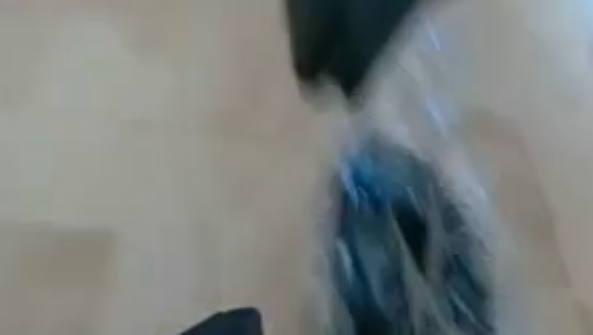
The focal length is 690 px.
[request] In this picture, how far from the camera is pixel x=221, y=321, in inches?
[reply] 3.8 inches or so.
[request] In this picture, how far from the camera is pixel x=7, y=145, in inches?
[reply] 9.4 inches or so.
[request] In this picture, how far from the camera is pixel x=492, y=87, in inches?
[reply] 11.5 inches or so.
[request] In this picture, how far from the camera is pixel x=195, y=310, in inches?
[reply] 7.7 inches or so.
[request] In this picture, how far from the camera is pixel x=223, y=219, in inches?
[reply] 8.7 inches or so.
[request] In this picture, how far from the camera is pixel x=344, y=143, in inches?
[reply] 10.0 inches or so.
